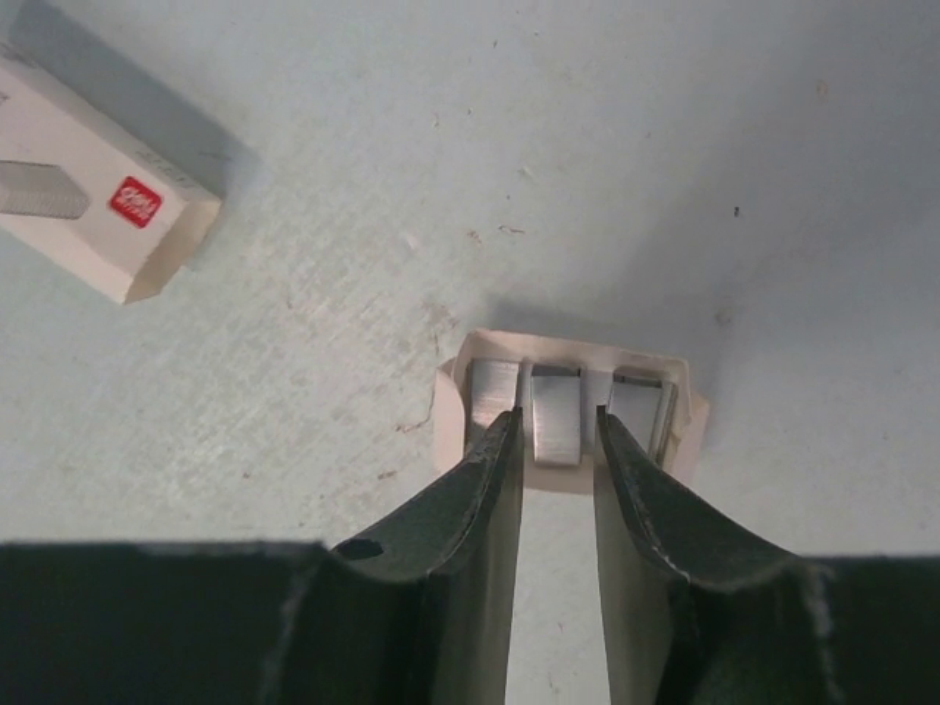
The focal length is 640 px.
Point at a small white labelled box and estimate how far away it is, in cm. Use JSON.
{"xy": [41, 162], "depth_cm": 12.7}
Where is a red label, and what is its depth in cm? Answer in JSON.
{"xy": [135, 201], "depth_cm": 13.2}
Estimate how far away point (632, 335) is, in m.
0.159
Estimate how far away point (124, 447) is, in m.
0.183
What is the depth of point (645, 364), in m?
0.158
